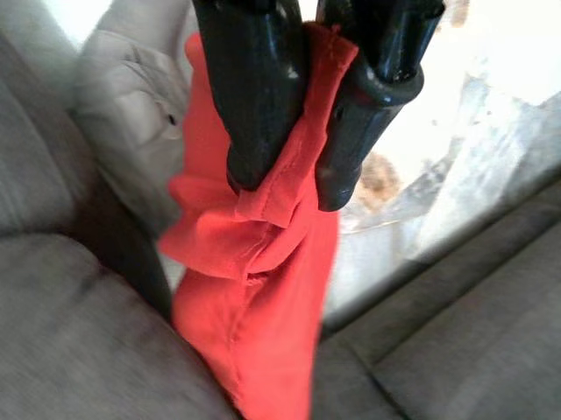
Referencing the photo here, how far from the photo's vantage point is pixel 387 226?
0.956m

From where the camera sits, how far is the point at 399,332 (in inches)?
33.72

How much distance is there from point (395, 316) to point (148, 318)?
0.816 m

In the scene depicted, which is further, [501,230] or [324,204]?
[501,230]

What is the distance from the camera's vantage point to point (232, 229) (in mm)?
108

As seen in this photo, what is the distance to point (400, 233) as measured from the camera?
987 mm

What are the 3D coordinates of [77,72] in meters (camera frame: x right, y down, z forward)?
(-0.267, -0.178, 0.446)

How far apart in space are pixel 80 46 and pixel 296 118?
603 mm

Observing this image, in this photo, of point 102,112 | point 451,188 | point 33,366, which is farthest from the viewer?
point 451,188

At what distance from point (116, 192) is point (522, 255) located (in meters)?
0.952

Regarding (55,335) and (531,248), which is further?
(531,248)

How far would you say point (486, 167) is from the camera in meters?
1.037

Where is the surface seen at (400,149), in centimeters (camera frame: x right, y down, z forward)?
(29.3, -14.9, 86.8)

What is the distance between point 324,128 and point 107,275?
0.182m

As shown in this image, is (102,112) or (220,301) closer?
(220,301)

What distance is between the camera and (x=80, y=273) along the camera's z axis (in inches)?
7.22

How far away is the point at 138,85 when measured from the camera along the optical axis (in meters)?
0.450

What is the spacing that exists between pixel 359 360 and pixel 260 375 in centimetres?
74.2

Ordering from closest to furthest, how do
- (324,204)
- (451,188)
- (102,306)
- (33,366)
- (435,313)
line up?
1. (324,204)
2. (33,366)
3. (102,306)
4. (435,313)
5. (451,188)

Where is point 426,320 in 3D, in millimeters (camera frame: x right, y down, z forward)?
(355, 277, 857)

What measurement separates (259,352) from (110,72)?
0.428 m

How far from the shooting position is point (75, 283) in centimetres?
17.7

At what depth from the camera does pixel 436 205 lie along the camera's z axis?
100.7 cm
